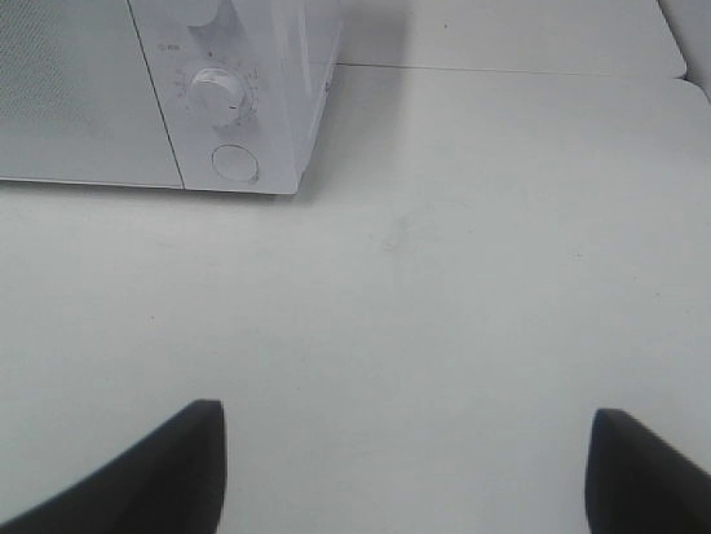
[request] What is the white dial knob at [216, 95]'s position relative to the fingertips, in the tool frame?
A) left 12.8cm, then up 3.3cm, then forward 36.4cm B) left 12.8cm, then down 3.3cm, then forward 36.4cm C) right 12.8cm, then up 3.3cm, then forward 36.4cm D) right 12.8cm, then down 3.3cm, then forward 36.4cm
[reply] A
